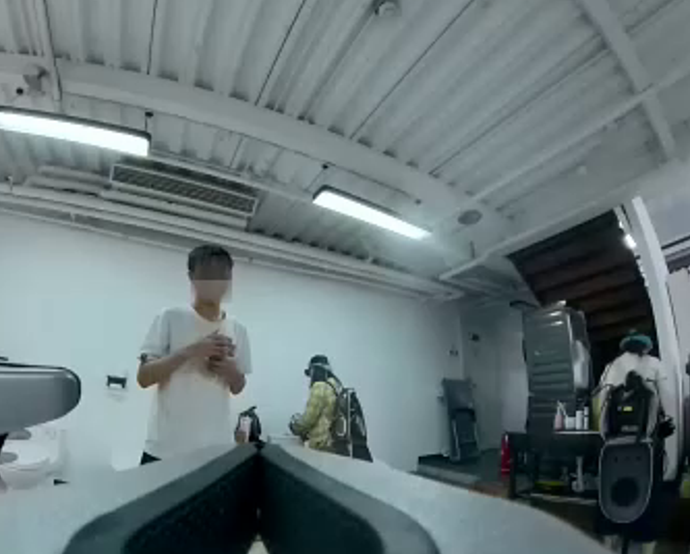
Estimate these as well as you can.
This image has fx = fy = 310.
Point (386, 121) to the person seen at (202, 372), how far? If it isn't there, say not visible.
1.98 m.
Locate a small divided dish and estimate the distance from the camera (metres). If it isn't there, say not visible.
not visible
